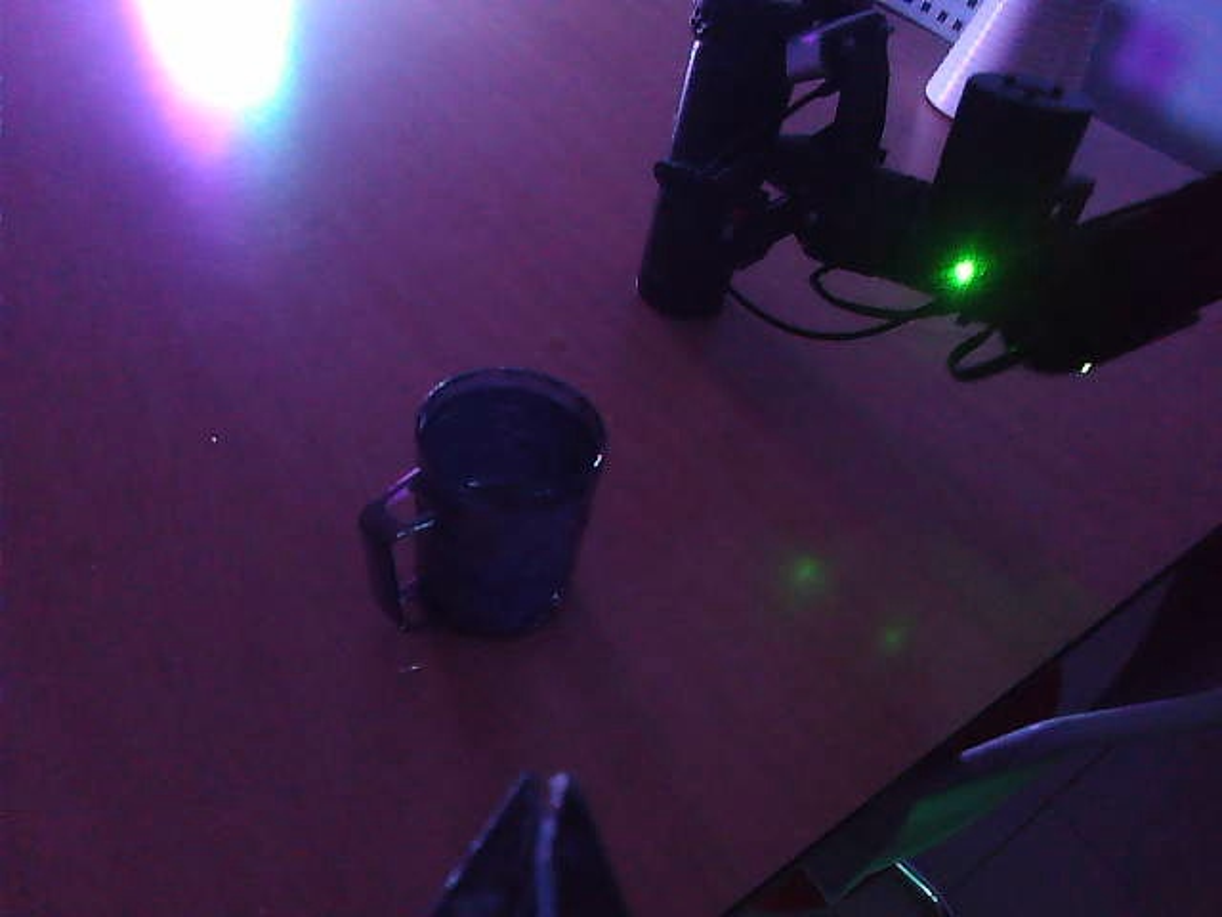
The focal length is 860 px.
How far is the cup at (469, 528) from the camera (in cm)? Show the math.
True size ≈ 12.2 cm
Endpoints: (441, 626), (517, 369)
Apparent size = √((517 - 441)² + (626 - 369)²) = 268 px
Distance from the camera = focal length × true size / apparent size = 860 × 12.2 / 268 = 39.1 cm
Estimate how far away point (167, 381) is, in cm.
47.8
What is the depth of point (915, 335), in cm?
65.1
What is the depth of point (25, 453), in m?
0.427
